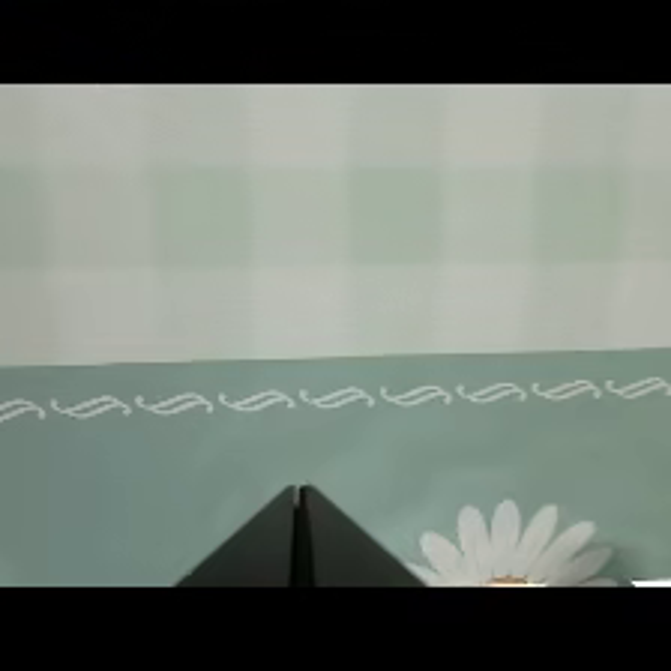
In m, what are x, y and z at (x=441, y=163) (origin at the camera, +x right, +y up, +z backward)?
(0.070, 0.098, -0.322)

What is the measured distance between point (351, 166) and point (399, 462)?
0.15 m

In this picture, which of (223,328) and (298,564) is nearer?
(298,564)

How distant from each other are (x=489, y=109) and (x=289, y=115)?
0.09 meters

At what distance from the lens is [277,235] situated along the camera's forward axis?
0.32 meters

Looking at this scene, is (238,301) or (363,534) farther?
(238,301)

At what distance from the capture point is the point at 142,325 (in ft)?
1.06

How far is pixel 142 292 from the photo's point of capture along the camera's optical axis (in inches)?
12.60

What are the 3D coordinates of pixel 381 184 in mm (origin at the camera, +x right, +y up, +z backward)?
(42, 88, -321)

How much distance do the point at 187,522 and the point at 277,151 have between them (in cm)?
18.9

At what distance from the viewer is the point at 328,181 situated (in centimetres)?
31.8

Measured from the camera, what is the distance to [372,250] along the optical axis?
1.084 feet

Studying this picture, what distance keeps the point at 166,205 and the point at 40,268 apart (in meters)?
0.06

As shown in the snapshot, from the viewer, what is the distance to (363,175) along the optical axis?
1.044ft

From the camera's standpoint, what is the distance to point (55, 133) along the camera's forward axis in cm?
29.7

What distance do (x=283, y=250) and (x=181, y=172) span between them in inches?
2.28

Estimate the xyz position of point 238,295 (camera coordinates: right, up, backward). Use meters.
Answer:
(-0.025, 0.037, -0.327)

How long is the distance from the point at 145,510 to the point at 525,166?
0.25 m

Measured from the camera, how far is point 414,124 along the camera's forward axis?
1.032 feet

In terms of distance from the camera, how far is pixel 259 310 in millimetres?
331
